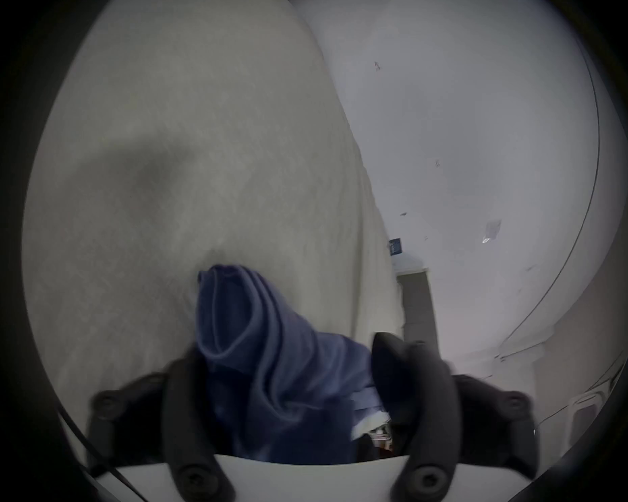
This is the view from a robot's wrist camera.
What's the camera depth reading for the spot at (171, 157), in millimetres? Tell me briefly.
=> Approximately 91 mm.
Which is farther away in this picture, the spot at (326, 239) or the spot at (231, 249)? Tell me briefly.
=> Looks like the spot at (326, 239).
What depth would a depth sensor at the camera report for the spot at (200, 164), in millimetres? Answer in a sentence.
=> Its depth is about 112 mm.
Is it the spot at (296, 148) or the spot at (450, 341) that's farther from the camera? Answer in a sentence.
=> I think the spot at (450, 341).
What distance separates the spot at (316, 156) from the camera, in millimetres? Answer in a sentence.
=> It's about 332 mm away.
